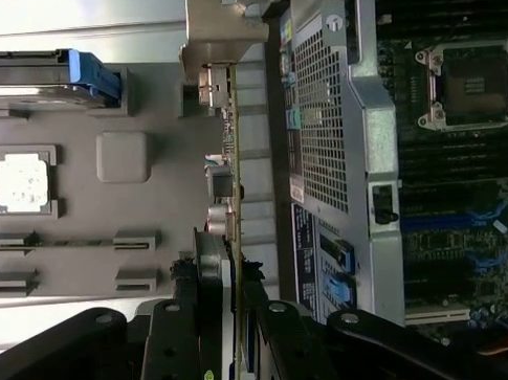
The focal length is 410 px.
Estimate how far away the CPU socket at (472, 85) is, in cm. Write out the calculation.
Real span ≈ 7.6 cm
Edge pixels: (470, 41), (474, 130)
Span in the image = √((474 - 470)² + (130 - 41)²) = 89 px
Distance from the camera = focal length · real span / span in the image = 410 · 7.6 / 89 = 35.0 cm
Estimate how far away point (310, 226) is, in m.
0.361
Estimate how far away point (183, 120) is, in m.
0.365
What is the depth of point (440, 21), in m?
0.348
